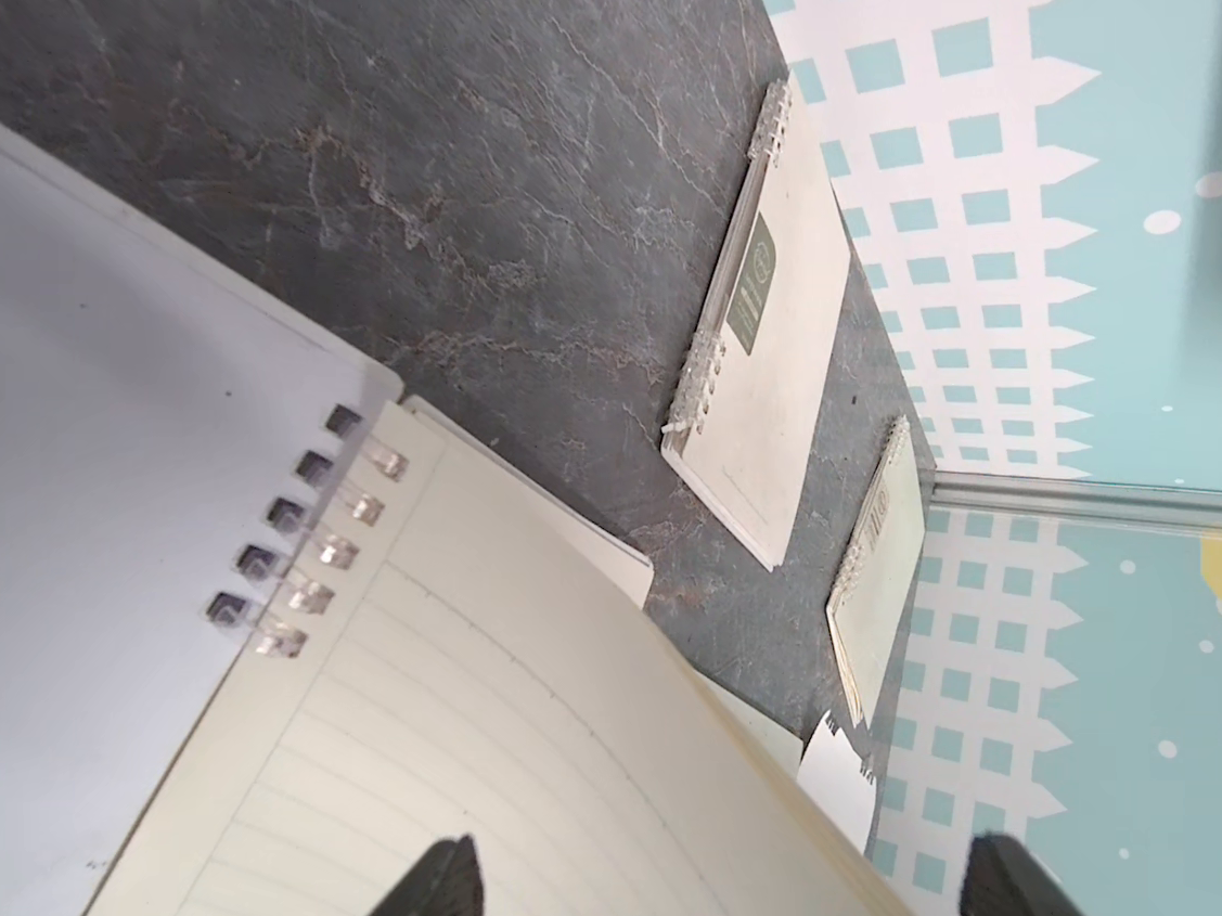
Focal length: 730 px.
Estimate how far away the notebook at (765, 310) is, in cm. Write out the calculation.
Actual size ≈ 21.8 cm
Edges: (719, 518), (808, 118)
Size in pixels = √((808 − 719)² + (518 − 118)²) = 410 px
Depth = focal length × actual size / size in pixels = 730 × 21.8 / 410 = 38.8 cm
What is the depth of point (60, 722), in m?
0.142
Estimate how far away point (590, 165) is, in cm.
27.0
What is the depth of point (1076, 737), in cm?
73.3
